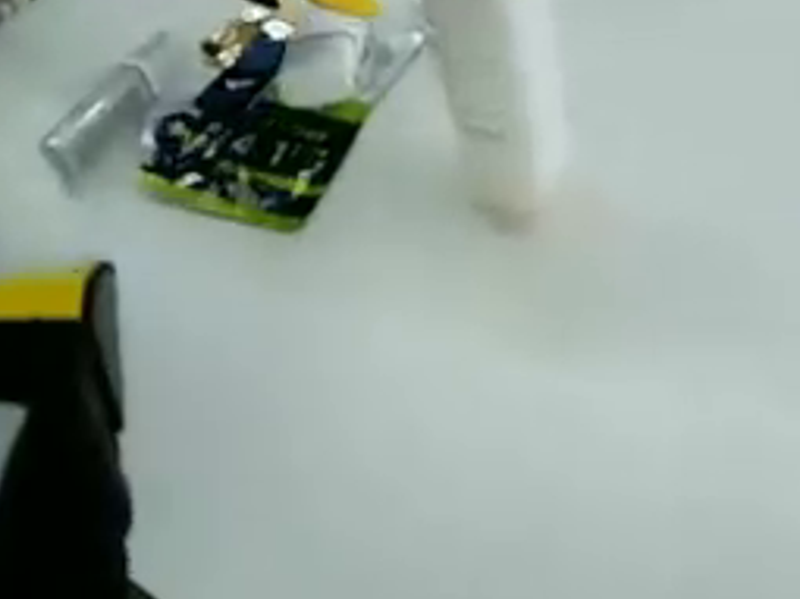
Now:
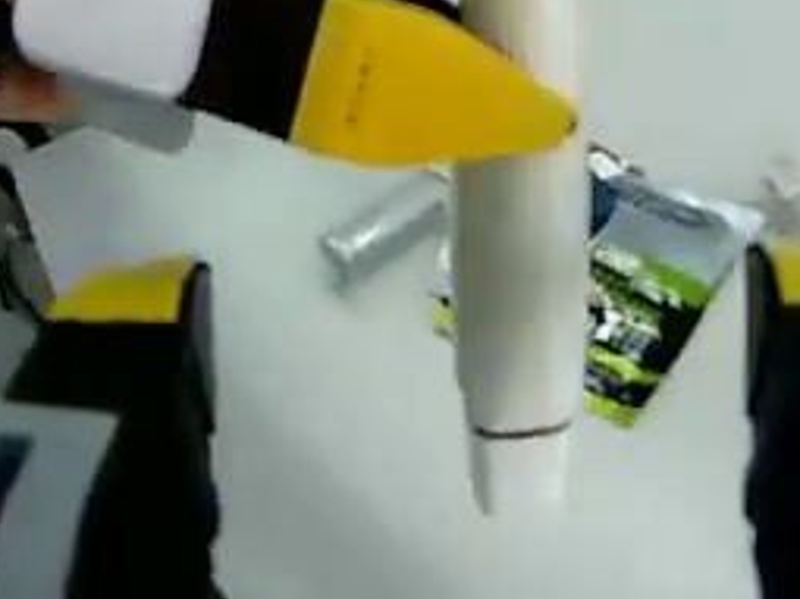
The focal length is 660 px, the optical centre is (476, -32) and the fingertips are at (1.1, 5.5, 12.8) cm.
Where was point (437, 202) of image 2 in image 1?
[131, 88]
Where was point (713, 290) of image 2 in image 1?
[371, 106]
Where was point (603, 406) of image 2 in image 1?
[270, 220]
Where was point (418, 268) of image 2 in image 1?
[129, 148]
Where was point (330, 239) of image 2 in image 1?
[48, 141]
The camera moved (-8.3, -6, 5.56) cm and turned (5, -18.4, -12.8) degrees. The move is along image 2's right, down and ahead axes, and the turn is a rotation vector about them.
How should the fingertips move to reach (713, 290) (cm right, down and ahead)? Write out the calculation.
Match in image 1: (371, 106)
Lens distortion: too large to triangulate
Depth ≈ 28.9 cm
Right of the camera ≈ 12.0 cm
Down from the camera ≈ 16.3 cm
From the fingertips = (right, down, depth) - fingertips = (12.0, 16.3, 28.9) - (1.1, 5.5, 12.8) = (10.9, 10.8, 16.1) cm
Between the fingers? no
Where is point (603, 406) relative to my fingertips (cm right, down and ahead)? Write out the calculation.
Match in image 1: (270, 220)
Lens distortion: too large to triangulate
Depth ≈ 23.6 cm
Right of the camera ≈ 5.5 cm
Down from the camera ≈ 19.0 cm
From the fingertips = (right, down, depth) - fingertips = (5.5, 19.0, 23.6) - (1.1, 5.5, 12.8) = (4.4, 13.5, 10.8) cm
Between the fingers? no
